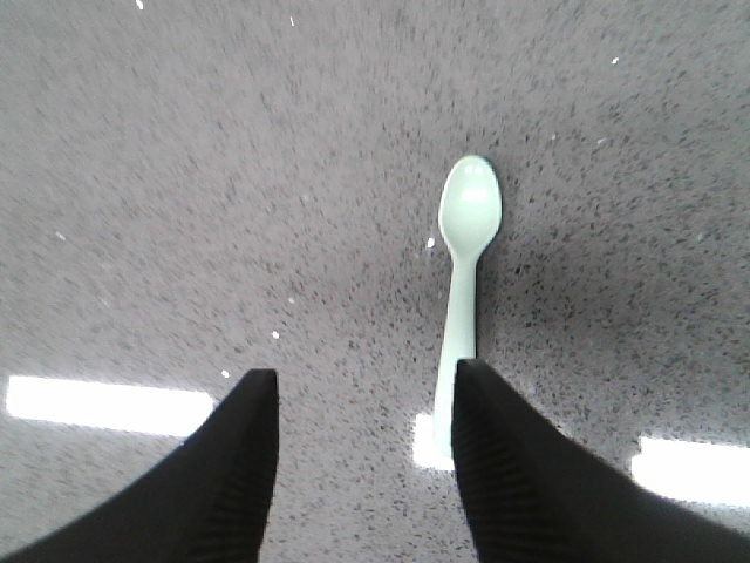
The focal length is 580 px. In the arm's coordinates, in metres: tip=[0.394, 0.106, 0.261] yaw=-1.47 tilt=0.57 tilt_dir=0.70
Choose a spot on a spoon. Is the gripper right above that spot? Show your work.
Spoon: at (470, 214)
Spot straight below the gripper: (480, 342)
Error right in the image ≈ -0.004 m
Error up in the image ≈ 0.069 m
Image right, in the arm's axes = (cos(yaw), sin(yaw)) = (cos(-1.47), sin(-1.47)) = (0.101, -0.995)
Image up, in the arm's axes = (-sin(yaw), cos(yaw)) = (0.995, 0.101)
Move = error right · image right + error up · image up = -0.004 · (0.101, -0.995) + 0.069 · (0.995, 0.101) = (0.068, 0.011) m
Target = tip + move = (0.394, 0.106) + (0.068, 0.011) = (0.462, 0.117) m
Distance to move = √(0.068² + 0.011²) = 0.069 m
Lined up (within 0.02 m)? 0.069 ≥ 0.02, so no
